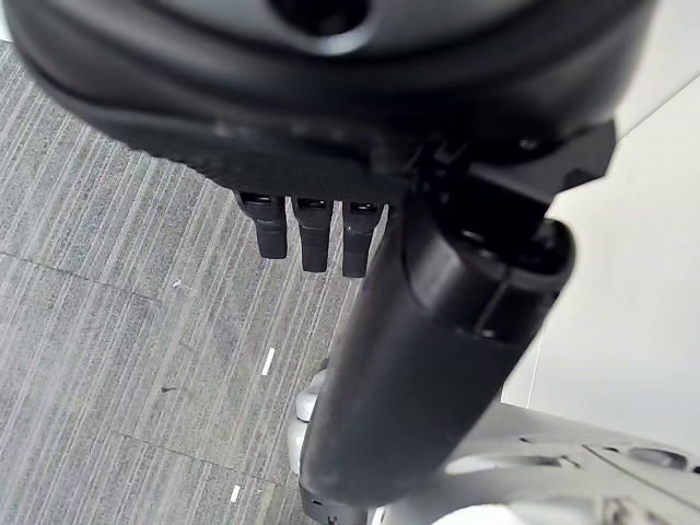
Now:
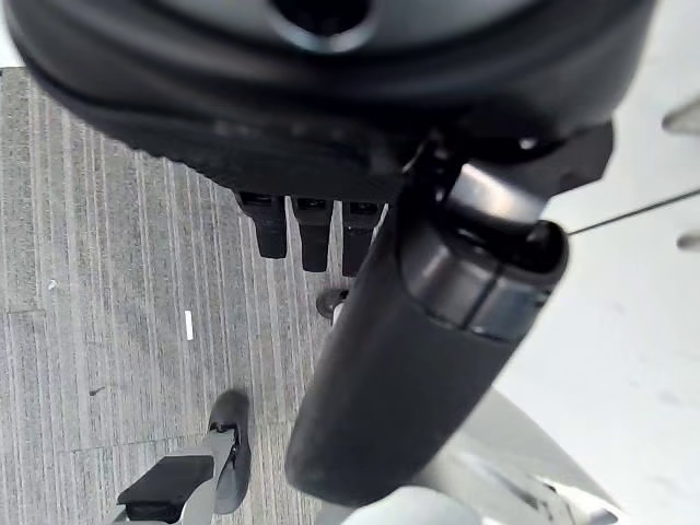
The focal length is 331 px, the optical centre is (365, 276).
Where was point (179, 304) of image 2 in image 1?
[267, 340]
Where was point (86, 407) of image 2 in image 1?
[154, 400]
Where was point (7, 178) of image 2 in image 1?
[181, 184]
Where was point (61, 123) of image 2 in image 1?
hidden
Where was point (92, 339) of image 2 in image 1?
[186, 342]
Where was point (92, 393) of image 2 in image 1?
[164, 389]
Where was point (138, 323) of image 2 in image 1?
[228, 342]
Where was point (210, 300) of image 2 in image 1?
[294, 346]
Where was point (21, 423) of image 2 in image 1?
[96, 391]
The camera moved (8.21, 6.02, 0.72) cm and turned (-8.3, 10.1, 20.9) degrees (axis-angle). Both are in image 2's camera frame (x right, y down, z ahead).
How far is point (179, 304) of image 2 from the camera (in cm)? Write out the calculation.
Same point in image 1: (267, 340)
Lens distortion: small
With the camera's turn undone = (267, 340) rotated by (8.3, -10.1, -20.9) degrees = (227, 337)
Disparity in x = 227 − 179 = 48 px
Pixels from centre = 227 − 365 = -138 px
Depth = (focal length × move right − pixels from centre × move ahead) / disparity = (331 × 8.21 − (-138) × 0.72) / 48 = (2717.51 − (-99.36)) / 48 = 2816.87 / 48 = 58.7 cm
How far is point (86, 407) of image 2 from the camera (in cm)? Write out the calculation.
Same point in image 1: (154, 400)
Lens distortion: small
With the camera's turn undone = (154, 400) rotated by (8.3, -10.1, -20.9) degrees = (136, 441)
Disparity in x = 136 − 86 = 50 px
Pixels from centre = 136 − 365 = -229 px
Depth = (focal length × move right − pixels from centre × move ahead) / disparity = (331 × 8.21 − (-229) × 0.72) / 50 = (2717.51 − (-164.88)) / 50 = 2882.39 / 50 = 57.6 cm
